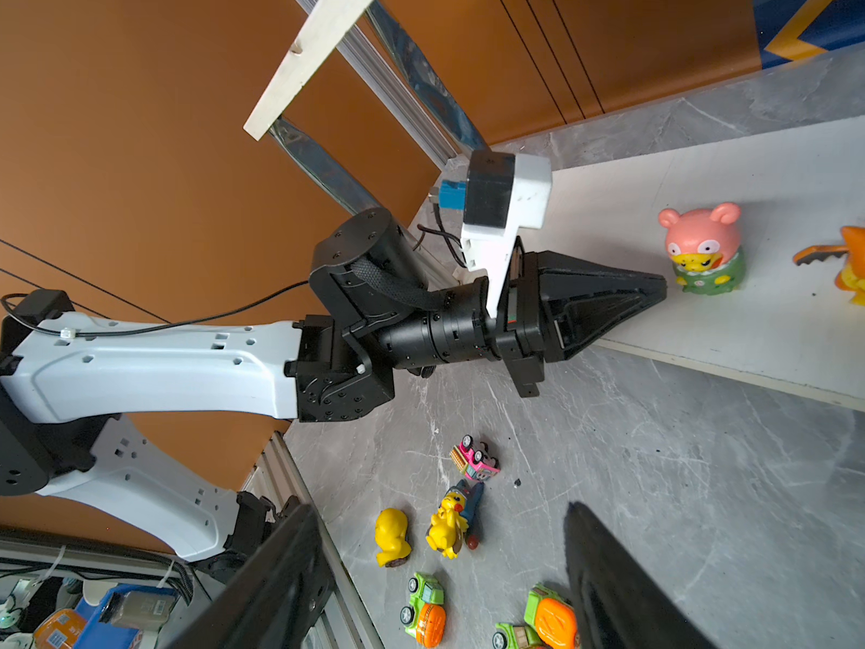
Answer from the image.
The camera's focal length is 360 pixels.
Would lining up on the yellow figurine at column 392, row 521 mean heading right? no
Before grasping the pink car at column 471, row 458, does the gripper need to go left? no
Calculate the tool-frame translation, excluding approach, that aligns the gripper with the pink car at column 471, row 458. right 4 cm, down 21 cm
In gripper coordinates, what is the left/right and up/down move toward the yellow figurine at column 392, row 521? left 5 cm, down 30 cm
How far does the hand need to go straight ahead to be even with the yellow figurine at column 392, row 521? ~21 cm
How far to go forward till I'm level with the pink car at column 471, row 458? ~22 cm
